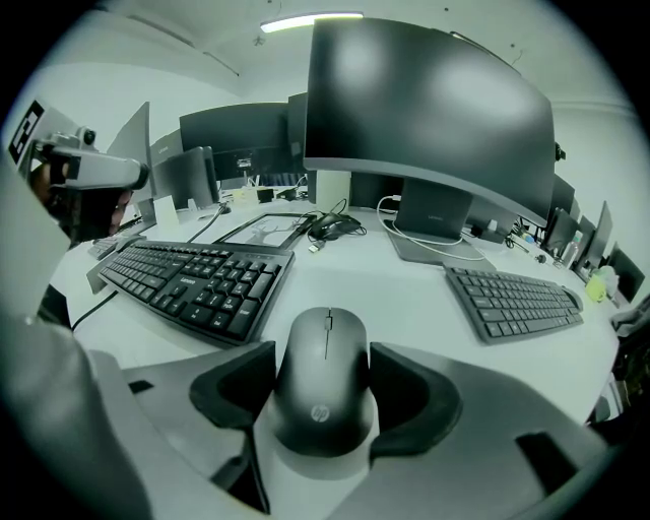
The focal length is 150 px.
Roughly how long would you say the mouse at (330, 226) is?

Approximately 9.4 cm

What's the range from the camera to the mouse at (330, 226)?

Approximately 28.5 cm

